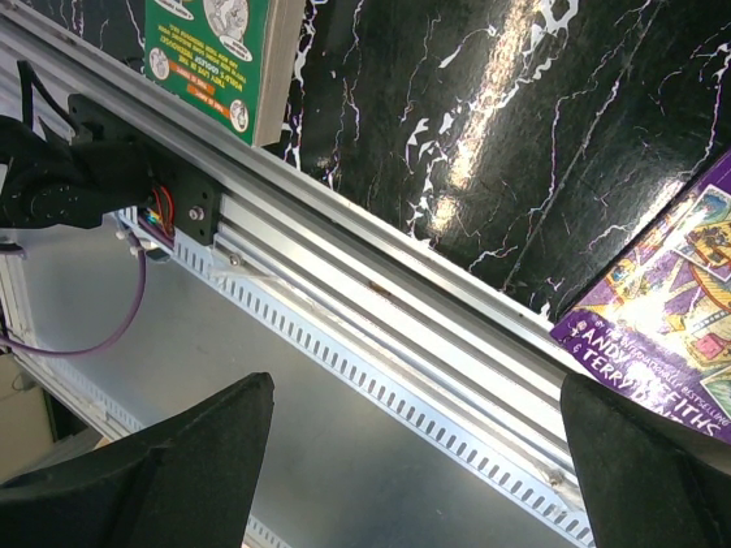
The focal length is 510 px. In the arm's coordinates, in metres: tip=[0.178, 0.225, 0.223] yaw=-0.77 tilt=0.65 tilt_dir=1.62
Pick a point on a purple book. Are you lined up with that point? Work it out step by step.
Purple book: at (706, 326)
Where the gripper would land if lowered vertically: (585, 220)
Error right in the image ≈ 0.078 m
Error up in the image ≈ -0.046 m
Image right, in the arm's axes = (cos(yaw), sin(yaw)) = (cos(-0.77), sin(-0.77)) = (0.718, -0.696)
Image up, in the arm's axes = (-sin(yaw), cos(yaw)) = (0.696, 0.718)
Move = error right × image right + error up × image up = 0.078 × (0.718, -0.696) + (-0.046) × (0.696, 0.718) = (0.024, -0.087) m
Target = tip + move = (0.178, 0.225) + (0.024, -0.087) = (0.202, 0.138) m
Distance to move = √(0.024² + (-0.087)²) = 0.090 m
Lined up (within 0.02 m)? 0.090 ≥ 0.02, so no
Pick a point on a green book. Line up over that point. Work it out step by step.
Green book: at (217, 52)
Where the gripper would land if lowered vertically: (585, 220)
Error right in the image ≈ -0.267 m
Error up in the image ≈ 0.100 m
Image right, in the arm's axes = (cos(yaw), sin(yaw)) = (cos(-0.77), sin(-0.77)) = (0.718, -0.696)
Image up, in the arm's axes = (-sin(yaw), cos(yaw)) = (0.696, 0.718)
Move = error right × image right + error up × image up = -0.267 × (0.718, -0.696) + 0.100 × (0.696, 0.718) = (-0.122, 0.258) m
Target = tip + move = (0.178, 0.225) + (-0.122, 0.258) = (0.056, 0.483) m
Distance to move = √((-0.122)² + 0.258²) = 0.285 m
Lined up already (within 0.02 m)? 0.285 ≥ 0.02, so no
